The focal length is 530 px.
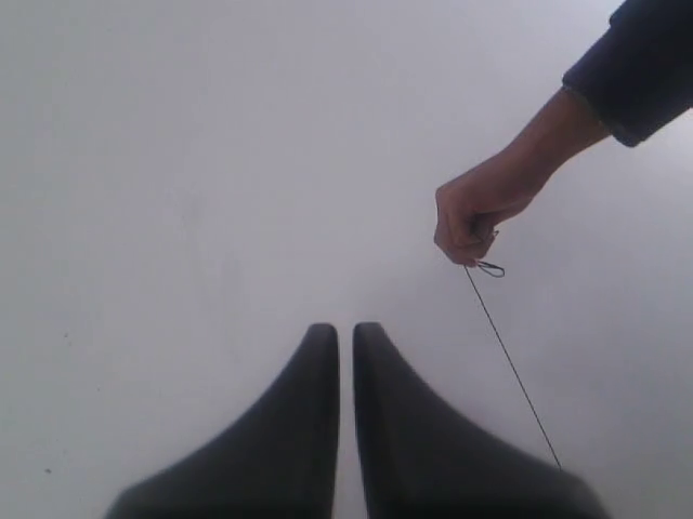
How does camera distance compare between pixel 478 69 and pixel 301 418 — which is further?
pixel 478 69

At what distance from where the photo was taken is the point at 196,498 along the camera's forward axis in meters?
0.05

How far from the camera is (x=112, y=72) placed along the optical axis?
35.0cm

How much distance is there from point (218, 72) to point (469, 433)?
32.3cm

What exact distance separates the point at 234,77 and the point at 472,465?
12.86 inches

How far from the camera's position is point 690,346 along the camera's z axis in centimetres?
28.5

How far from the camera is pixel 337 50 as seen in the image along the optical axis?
0.35 metres

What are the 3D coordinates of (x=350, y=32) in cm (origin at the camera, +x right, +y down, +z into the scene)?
(0.4, -13.7, 36.2)

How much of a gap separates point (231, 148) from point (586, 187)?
0.22 metres

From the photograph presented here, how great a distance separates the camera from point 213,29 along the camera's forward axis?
0.36 metres

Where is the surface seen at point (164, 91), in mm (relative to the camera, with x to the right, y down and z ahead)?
(-116, -93, 344)

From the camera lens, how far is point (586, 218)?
0.31m

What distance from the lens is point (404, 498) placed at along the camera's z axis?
0.05 meters

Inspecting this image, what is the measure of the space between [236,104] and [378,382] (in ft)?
0.94

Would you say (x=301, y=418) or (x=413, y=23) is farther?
(x=413, y=23)

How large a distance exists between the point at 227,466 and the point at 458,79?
0.33 metres

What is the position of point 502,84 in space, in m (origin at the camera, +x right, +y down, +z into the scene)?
(0.103, -0.098, 0.350)

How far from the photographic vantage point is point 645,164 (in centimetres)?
32.5

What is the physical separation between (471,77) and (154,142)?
20.8 centimetres

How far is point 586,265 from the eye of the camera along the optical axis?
30.0 centimetres
